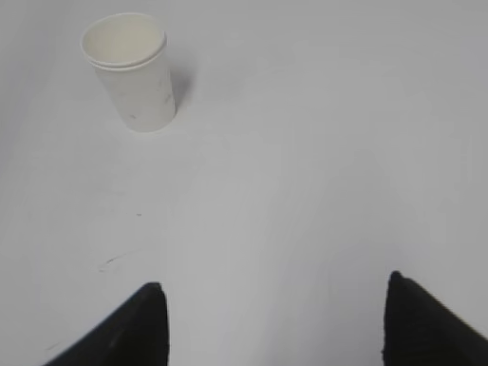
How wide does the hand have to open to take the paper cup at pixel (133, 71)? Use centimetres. Approximately 6 centimetres.
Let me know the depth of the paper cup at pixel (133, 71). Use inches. 15 inches.
